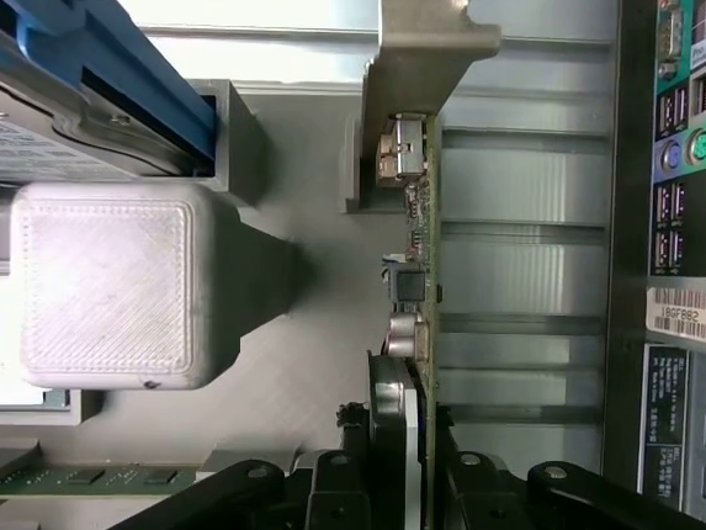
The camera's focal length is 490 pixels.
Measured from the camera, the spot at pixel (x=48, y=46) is 3.2 inches away.
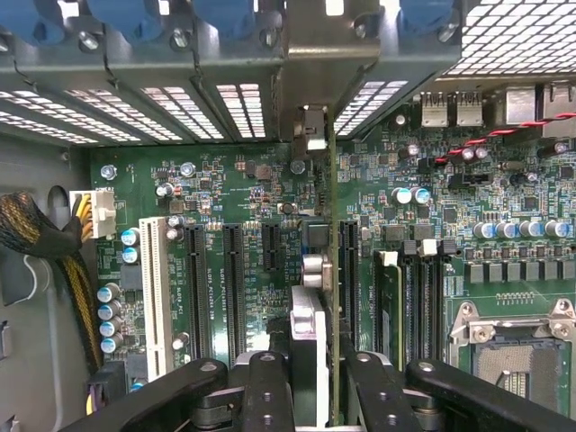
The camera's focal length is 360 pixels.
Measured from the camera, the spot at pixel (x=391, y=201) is 7.6 inches away.
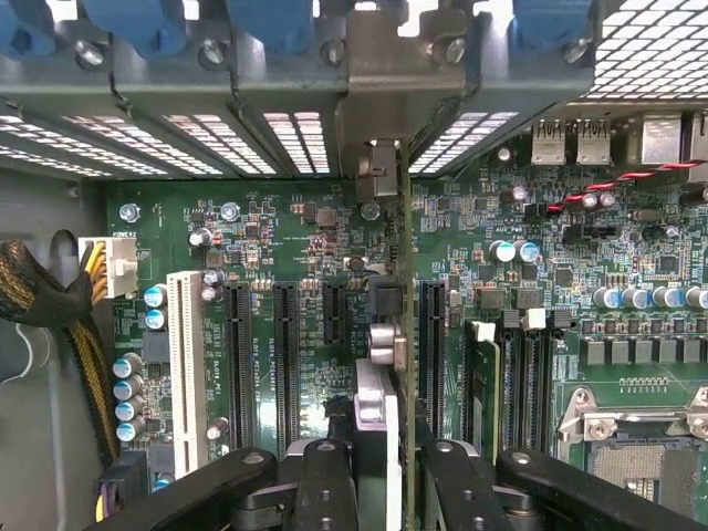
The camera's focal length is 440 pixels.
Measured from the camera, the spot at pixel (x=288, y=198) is 7.2 inches away.
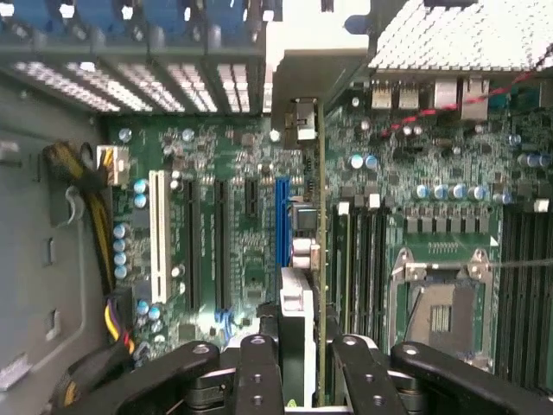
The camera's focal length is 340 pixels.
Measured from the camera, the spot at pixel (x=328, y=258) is 9.5 inches away.
